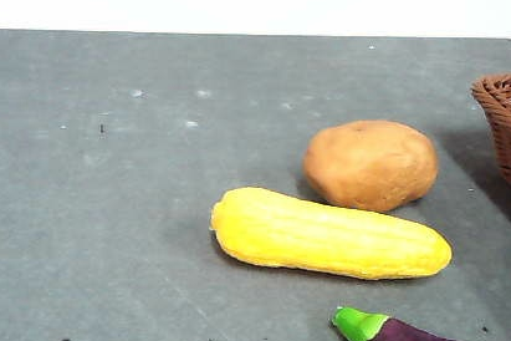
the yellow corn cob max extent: 13.3 cm
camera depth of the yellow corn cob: 30.7 cm
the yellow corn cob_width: 3.7 cm
